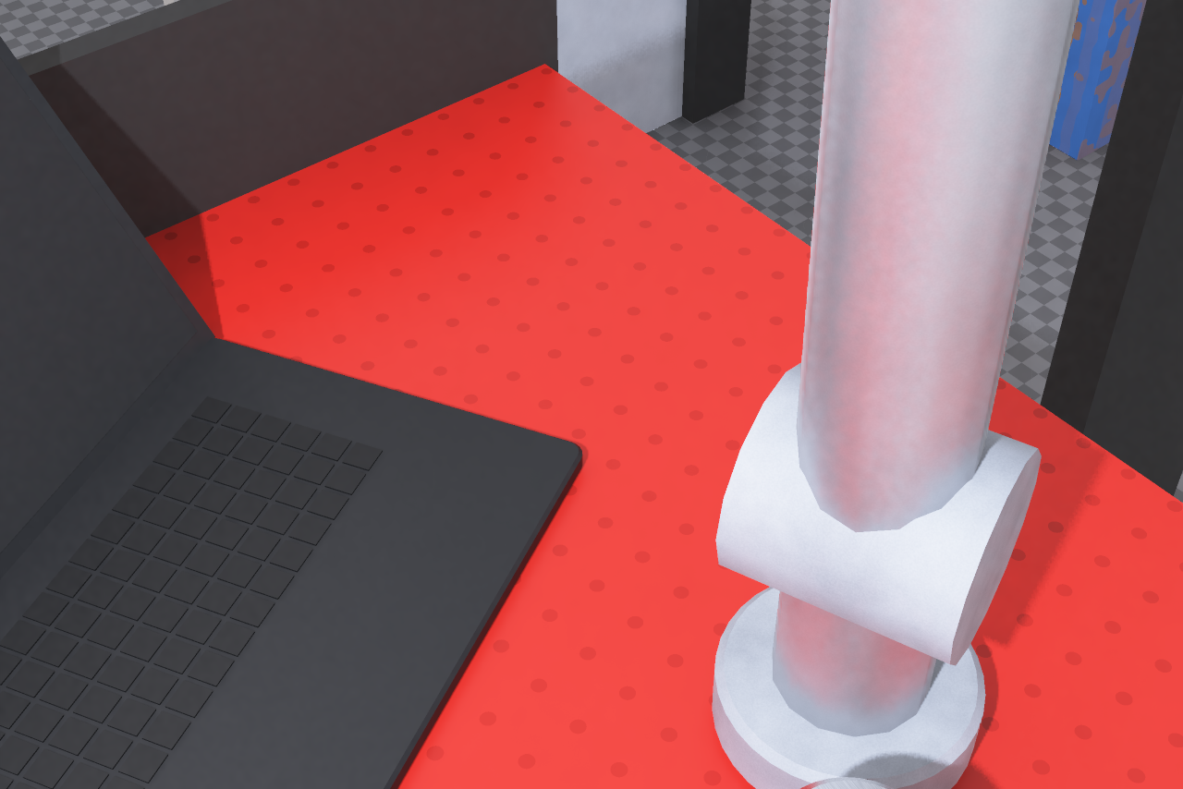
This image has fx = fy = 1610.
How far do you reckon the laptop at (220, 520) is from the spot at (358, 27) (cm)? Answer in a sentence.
They're about 37.1 cm apart.
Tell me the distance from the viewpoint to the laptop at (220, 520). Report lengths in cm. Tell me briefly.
Close to 83.9 cm.
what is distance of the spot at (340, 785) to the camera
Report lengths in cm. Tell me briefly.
Depth: 72.4 cm.
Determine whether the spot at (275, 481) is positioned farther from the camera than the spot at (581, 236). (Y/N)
N
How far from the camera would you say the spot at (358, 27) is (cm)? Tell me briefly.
Roughly 104.7 cm.
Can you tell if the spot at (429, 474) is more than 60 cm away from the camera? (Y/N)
Y
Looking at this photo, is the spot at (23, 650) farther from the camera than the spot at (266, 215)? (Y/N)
N
